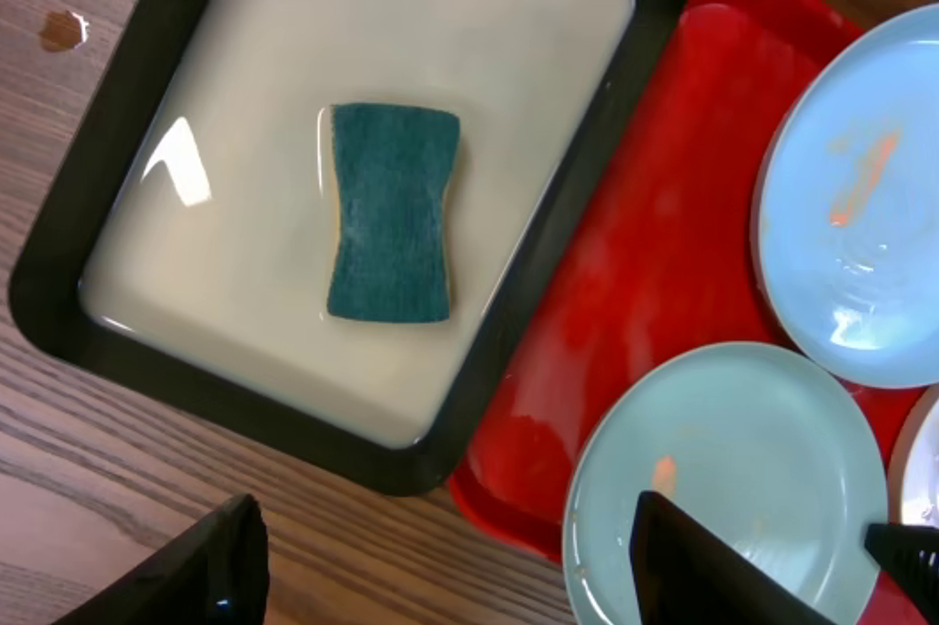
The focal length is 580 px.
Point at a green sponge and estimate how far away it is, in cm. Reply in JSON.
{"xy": [396, 141], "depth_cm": 23.5}
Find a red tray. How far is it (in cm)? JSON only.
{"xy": [652, 295], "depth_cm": 29.2}
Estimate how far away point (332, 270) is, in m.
0.24
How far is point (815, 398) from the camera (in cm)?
30.4
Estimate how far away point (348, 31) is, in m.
0.25
